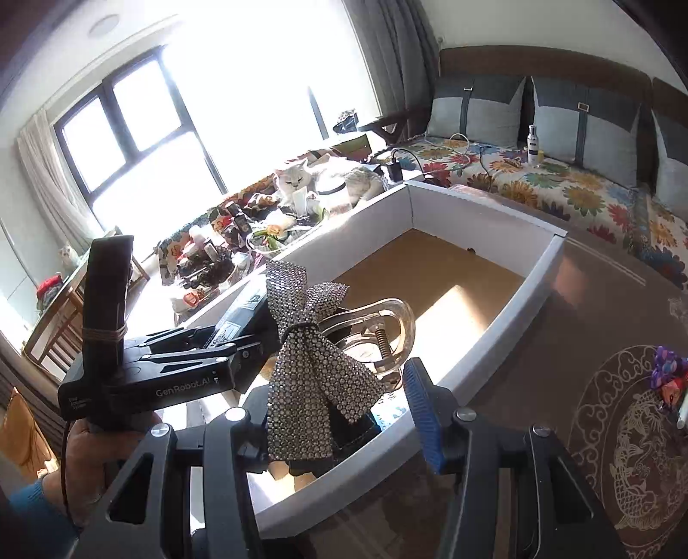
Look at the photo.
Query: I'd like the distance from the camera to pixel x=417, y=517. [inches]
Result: 7.3in
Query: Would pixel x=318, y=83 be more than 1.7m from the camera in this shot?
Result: yes
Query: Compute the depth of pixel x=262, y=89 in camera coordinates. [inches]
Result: 88.0in
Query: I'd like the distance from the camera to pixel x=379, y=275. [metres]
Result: 0.448m
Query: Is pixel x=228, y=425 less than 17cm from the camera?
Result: yes
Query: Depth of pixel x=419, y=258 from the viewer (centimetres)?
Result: 44.8cm
